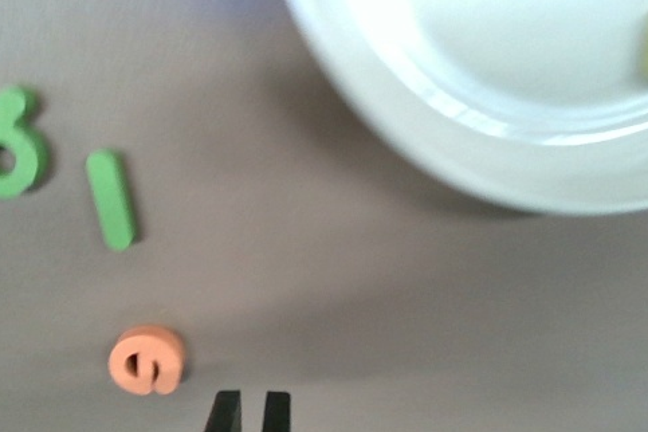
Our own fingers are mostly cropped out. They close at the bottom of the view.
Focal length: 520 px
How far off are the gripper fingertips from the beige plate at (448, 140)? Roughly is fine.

The beige plate at (448, 140) is 4 in away.

